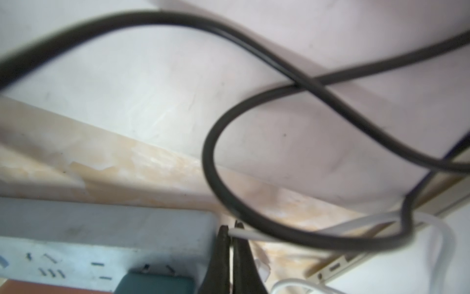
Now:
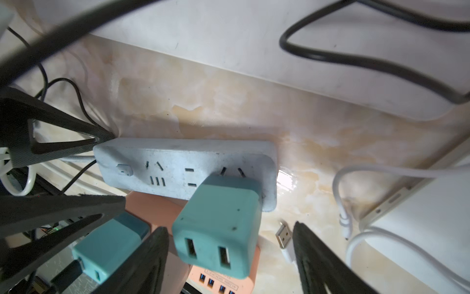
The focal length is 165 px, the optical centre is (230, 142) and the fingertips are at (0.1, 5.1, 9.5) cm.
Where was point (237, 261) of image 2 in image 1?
out of view
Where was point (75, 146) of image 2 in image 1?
out of view
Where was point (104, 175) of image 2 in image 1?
out of view
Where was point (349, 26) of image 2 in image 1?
[301, 114]
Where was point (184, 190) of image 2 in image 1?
[95, 283]
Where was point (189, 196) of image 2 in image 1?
[105, 289]
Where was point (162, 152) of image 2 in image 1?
[49, 245]
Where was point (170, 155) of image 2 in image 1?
[63, 248]
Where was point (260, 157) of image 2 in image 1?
[193, 257]
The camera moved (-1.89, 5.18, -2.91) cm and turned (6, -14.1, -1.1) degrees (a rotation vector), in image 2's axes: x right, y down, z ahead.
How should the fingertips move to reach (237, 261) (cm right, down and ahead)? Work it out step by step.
Same point in image 1: out of view, so can't triangulate
Depth ~ 7.7 cm
Right of the camera ~ 0.3 cm
Down from the camera ~ 5.2 cm
Offset = (right, down, depth) - fingertips = (0.3, 5.2, 7.7) - (0.1, 5.1, 9.5) = (0.2, 0.1, -1.8) cm
Between the fingers? yes
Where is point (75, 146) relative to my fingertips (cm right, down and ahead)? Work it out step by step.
Same point in image 1: out of view, so can't triangulate
Depth ~ 16.5 cm
Right of the camera = (x - centre x) * depth / focal length = (75 - 230) * 16.5 / 165 = -15.5 cm
Down from the camera = (y - centre y) * depth / focal length = (146 - 142) * 16.5 / 165 = 0.4 cm
Offset = (right, down, depth) - fingertips = (-15.5, 0.4, 16.5) - (0.1, 5.1, 9.5) = (-15.6, -4.7, 7.0) cm
Between the fingers? no
